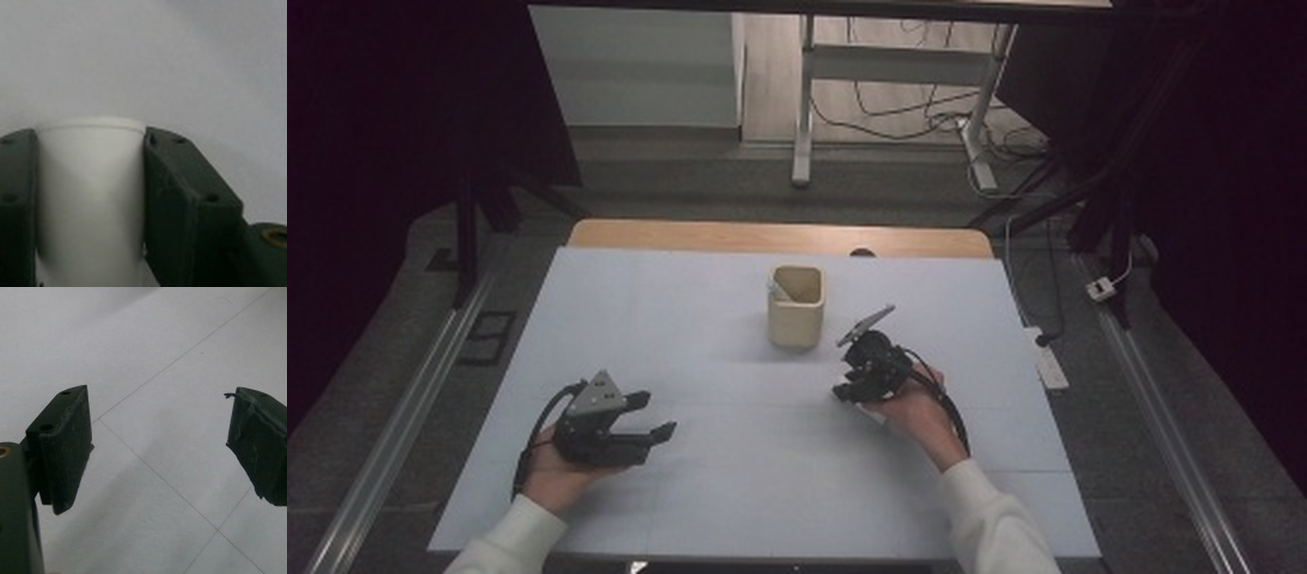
> Next, the distance between the point at (x=194, y=109) and the point at (x=157, y=254). [cm] Roughly is fine.
5 centimeters
> What's the z-distance of the point at (x=67, y=46) from the camera? [cm] Roughly is fine.
12 centimeters
> Guess how far the point at (x=252, y=102) is from the lens. [cm] Roughly is fine.
12 centimeters
> depth check: the point at (x=175, y=88) vs the point at (x=223, y=257), which is farther
the point at (x=175, y=88)
> Which of the two, the point at (x=194, y=109) or the point at (x=157, y=254), is further from the camera?
the point at (x=194, y=109)
